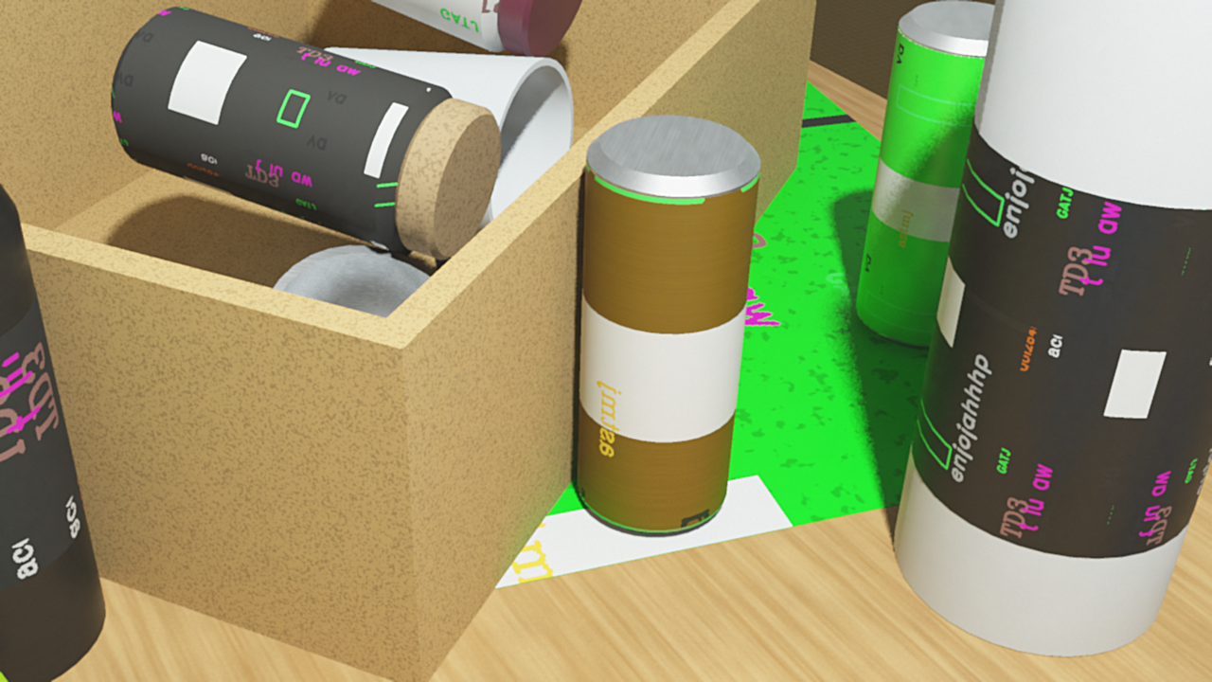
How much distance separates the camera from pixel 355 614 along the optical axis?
15.67 inches

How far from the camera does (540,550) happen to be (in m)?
0.457

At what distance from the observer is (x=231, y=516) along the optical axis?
1.307 ft

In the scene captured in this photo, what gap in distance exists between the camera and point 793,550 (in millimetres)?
462

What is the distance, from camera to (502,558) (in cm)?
44.1

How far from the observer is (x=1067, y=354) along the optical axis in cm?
37.0

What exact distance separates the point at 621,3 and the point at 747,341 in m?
0.220

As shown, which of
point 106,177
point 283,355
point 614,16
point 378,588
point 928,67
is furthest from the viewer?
point 614,16

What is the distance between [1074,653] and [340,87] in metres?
0.303

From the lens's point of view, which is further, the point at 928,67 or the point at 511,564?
the point at 928,67

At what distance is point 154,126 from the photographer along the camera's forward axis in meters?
0.485

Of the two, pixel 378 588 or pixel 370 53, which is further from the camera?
pixel 370 53

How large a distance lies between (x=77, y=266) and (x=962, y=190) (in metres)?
0.247

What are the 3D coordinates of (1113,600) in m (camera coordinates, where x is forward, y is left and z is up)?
(0.413, -0.153, -0.078)

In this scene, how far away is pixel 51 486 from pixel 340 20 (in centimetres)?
45.0

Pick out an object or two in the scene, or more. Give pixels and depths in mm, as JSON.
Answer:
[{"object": "jar", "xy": [306, 132], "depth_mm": 466}]

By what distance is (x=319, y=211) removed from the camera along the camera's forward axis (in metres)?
0.479

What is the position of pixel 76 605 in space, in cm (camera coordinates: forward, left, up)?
(40.2, 15.6, -7.8)
